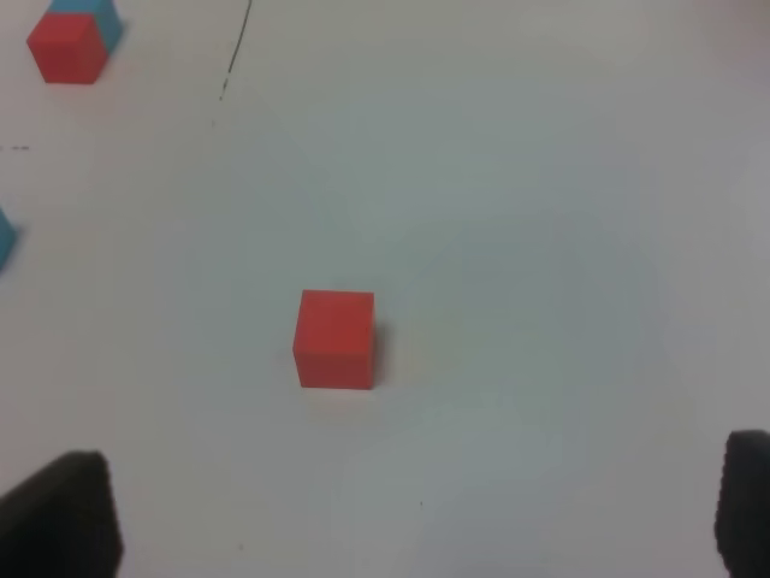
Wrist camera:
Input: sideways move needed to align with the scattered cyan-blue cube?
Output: Left: 23.3 centimeters
